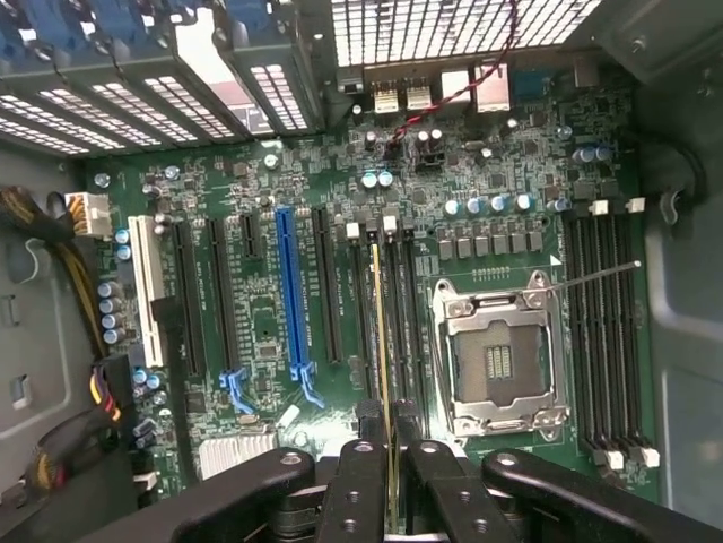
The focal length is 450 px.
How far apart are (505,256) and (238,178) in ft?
0.535

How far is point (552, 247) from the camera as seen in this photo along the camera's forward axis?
10.26 inches

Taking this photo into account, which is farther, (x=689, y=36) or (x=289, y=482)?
(x=689, y=36)

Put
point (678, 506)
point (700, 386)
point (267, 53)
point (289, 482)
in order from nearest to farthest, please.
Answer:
point (289, 482) → point (267, 53) → point (700, 386) → point (678, 506)

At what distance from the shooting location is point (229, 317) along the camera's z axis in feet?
0.851

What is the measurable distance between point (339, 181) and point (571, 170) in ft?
0.445

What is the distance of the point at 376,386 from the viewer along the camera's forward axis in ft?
0.865

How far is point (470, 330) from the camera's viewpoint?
260 millimetres

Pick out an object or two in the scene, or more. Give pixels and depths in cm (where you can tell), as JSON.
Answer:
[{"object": "ram", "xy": [380, 328]}, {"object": "open CPU socket", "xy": [497, 362], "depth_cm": 26.2}]

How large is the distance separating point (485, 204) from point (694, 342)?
132 millimetres

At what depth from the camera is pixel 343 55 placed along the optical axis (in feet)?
0.685

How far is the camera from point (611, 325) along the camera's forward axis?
0.846ft

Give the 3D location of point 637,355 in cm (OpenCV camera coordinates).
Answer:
(16.5, 4.7, 26.2)

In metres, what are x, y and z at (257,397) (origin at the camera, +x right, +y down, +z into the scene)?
(-0.062, 0.073, 0.267)

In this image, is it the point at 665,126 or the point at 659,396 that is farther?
the point at 659,396

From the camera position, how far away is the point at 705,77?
20.2cm

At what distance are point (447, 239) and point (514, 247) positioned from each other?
1.50 inches

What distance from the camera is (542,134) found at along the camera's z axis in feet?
0.845
